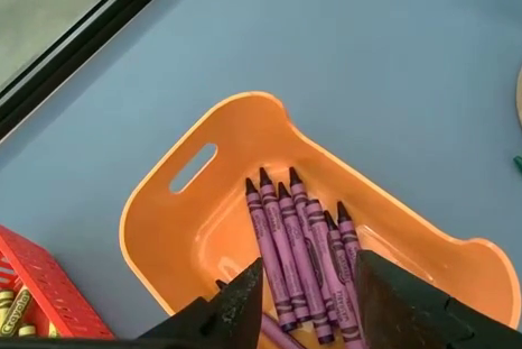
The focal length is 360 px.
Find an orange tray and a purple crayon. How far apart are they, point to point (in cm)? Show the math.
Orange tray: pixel (188, 242), depth ≈ 21.7 cm
Purple crayon: pixel (307, 276), depth ≈ 19.1 cm
Offset across the image ≈ 7.0 cm
Depth offset = 21.7 - 19.1 = 2.6 cm
Total distance = sqrt(offset across the image^2 + depth offset^2) = sqrt(7.0^2 + 2.6^2) = 7.5 cm
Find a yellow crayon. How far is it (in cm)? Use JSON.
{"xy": [16, 312], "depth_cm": 22.5}
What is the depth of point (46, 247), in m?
0.251
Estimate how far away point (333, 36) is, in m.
0.252
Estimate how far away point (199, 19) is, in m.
0.287
